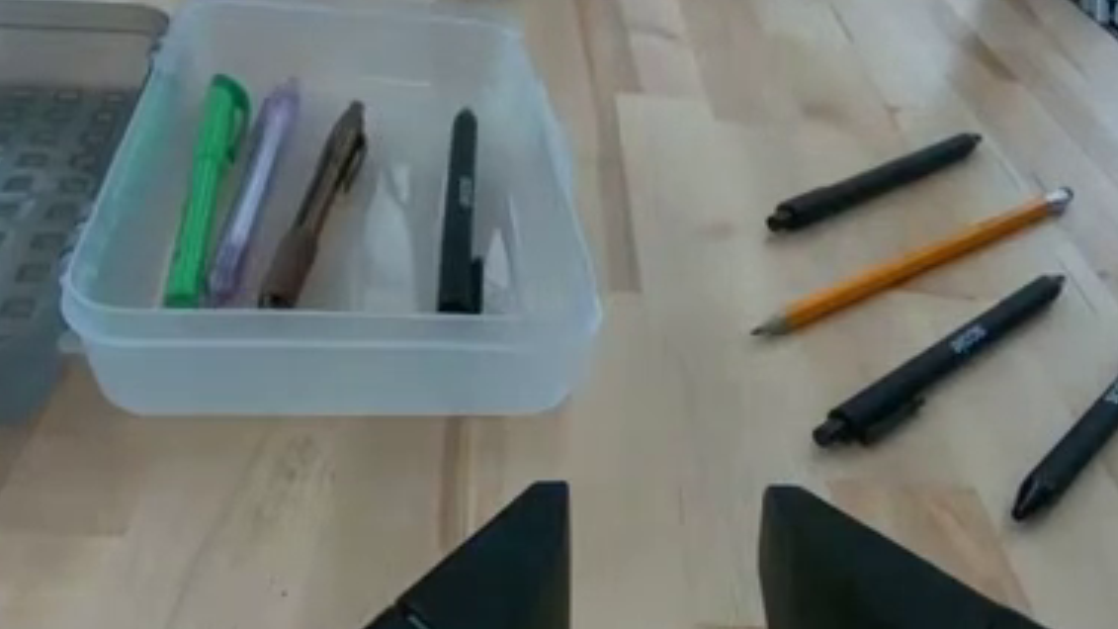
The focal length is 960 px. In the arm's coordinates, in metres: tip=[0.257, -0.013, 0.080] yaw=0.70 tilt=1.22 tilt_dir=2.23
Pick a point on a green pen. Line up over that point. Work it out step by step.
Green pen: at (209, 191)
Where the gripper would land: below the picture
Gap right in the picture ≈ -0.127 m
Gap up in the picture ≈ 0.210 m
Picture right, in the arm's axes = (cos(yaw), sin(yaw)) = (cos(0.70), sin(0.70)) = (0.765, 0.644)
Picture up, in the arm's axes = (-sin(yaw), cos(yaw)) = (-0.644, 0.765)
Move = gap right · picture right + gap up · picture up = -0.127 · (0.765, 0.644) + 0.210 · (-0.644, 0.765) = (-0.232, 0.079) m
Goal = tip + move = (0.257, -0.013) + (-0.232, 0.079) = (0.025, 0.066) m
Distance to move = √((-0.232)² + 0.079²) = 0.245 m
Lined up to begin with (within 0.02 m)? 0.245 ≥ 0.02, so no
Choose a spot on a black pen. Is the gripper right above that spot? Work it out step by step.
Black pen: at (461, 206)
Where the gripper would land: below the picture
Gap right in the picture ≈ -0.042 m
Gap up in the picture ≈ 0.221 m
Picture right, in the arm's axes = (cos(yaw), sin(yaw)) = (cos(0.70), sin(0.70)) = (0.765, 0.644)
Picture up, in the arm's axes = (-sin(yaw), cos(yaw)) = (-0.644, 0.765)
Move = gap right · picture right + gap up · picture up = -0.042 · (0.765, 0.644) + 0.221 · (-0.644, 0.765) = (-0.174, 0.142) m
Goal = tip + move = (0.257, -0.013) + (-0.174, 0.142) = (0.083, 0.129) m
Distance to move = √((-0.174)² + 0.142²) = 0.225 m
Lined up (within 0.02 m)? 0.225 ≥ 0.02, so no
